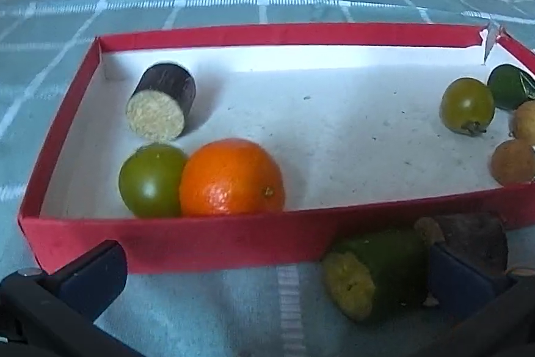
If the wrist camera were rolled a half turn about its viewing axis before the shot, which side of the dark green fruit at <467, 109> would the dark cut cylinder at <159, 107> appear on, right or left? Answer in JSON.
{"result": "right"}

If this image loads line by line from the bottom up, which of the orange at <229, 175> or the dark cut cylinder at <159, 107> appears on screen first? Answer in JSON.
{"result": "the orange"}

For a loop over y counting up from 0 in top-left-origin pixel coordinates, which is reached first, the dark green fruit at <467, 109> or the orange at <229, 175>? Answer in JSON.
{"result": "the dark green fruit"}

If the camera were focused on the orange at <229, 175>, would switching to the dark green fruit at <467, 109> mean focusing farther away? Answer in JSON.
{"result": "yes"}

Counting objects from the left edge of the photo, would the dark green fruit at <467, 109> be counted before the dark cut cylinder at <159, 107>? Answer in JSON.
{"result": "no"}

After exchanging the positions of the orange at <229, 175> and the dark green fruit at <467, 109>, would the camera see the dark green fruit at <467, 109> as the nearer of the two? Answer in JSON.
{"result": "yes"}

